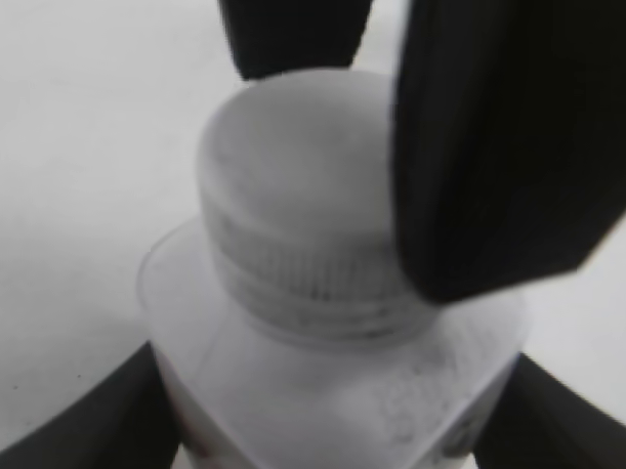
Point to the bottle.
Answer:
(345, 400)

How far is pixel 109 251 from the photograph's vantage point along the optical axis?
168 mm

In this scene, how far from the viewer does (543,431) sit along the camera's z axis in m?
0.084

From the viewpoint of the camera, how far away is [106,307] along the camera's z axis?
0.156 m

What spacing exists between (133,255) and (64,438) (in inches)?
3.78

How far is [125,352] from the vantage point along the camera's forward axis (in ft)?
0.484

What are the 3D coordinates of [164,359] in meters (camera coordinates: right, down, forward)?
(-0.030, 0.025, 0.102)

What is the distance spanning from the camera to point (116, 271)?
16.4 cm

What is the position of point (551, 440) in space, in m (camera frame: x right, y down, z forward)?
(0.038, 0.033, 0.081)

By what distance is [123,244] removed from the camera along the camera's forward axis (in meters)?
0.170

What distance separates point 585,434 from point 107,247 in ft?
0.476

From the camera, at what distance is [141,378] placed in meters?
0.095

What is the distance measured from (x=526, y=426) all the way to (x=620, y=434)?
1.6cm

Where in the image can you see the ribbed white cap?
[295, 185]

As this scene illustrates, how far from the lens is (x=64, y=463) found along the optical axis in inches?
2.78
